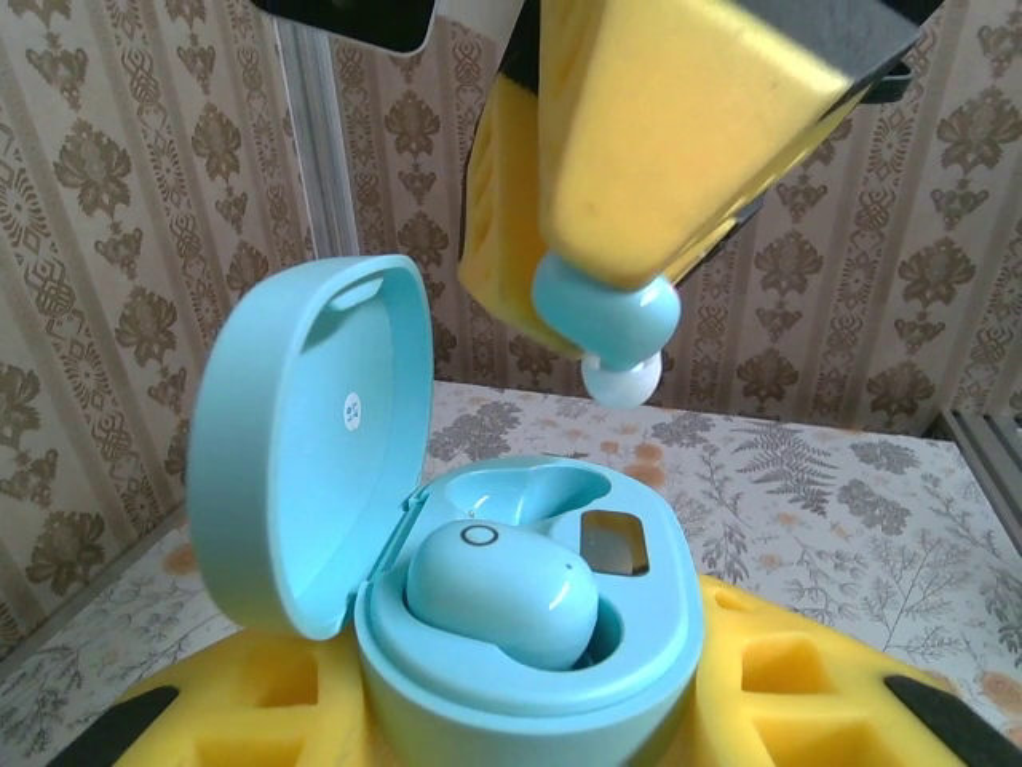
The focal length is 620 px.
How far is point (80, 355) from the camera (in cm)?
49.4
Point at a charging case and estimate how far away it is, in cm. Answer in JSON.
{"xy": [310, 512], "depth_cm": 8.8}
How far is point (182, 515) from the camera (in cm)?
57.8
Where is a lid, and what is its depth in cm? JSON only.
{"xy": [310, 422], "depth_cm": 8.9}
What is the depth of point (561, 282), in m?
0.08
